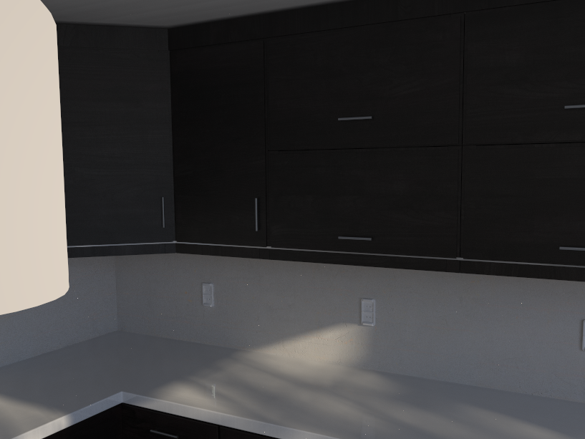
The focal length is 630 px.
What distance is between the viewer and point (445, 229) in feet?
6.79

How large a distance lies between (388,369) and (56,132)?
245cm

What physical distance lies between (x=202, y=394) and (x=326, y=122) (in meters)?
1.09

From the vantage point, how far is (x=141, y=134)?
2552 millimetres

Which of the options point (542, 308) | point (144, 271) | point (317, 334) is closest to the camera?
point (542, 308)

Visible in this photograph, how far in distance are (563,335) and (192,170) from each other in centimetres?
151

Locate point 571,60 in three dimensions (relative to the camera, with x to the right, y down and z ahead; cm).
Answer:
(81, -46, 186)

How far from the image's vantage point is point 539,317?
7.43 ft

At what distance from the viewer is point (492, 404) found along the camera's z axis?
2200 mm

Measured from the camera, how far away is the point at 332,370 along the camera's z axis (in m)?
2.59

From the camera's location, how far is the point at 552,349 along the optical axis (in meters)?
2.25

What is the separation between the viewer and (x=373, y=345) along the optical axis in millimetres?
2584

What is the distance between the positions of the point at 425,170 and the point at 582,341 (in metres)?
0.82

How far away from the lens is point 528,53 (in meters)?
1.91

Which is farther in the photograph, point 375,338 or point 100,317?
point 100,317

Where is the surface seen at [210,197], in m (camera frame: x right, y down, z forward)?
(-0.32, -0.09, 2.51)

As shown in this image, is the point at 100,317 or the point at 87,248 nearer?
the point at 87,248

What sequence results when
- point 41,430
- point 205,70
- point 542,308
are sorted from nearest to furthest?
point 41,430 < point 542,308 < point 205,70

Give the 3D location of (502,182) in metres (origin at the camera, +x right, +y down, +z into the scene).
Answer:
(0.65, -0.11, 1.97)

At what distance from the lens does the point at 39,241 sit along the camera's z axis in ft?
0.76

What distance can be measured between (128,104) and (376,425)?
153cm

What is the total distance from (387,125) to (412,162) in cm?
15
